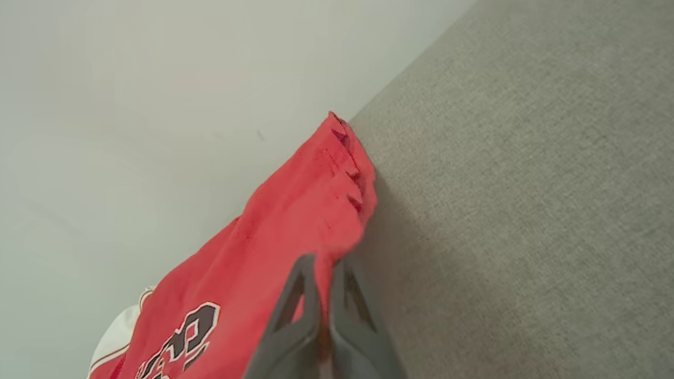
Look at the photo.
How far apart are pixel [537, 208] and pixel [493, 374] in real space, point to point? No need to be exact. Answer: Approx. 7 cm.
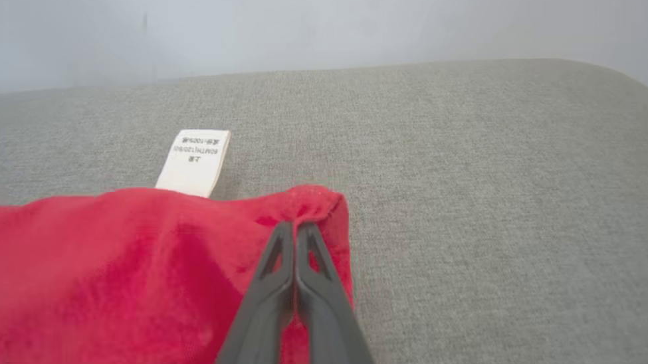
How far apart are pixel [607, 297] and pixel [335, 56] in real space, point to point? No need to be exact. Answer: Approx. 37 cm.
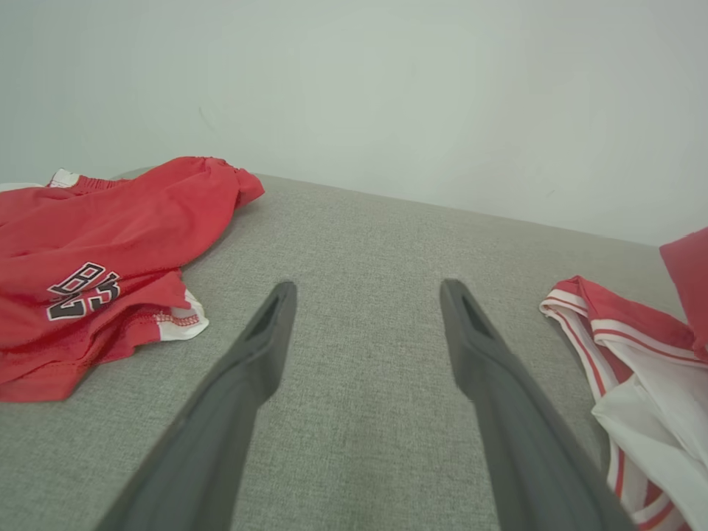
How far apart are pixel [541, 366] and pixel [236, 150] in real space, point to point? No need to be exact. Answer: Approx. 57 cm.
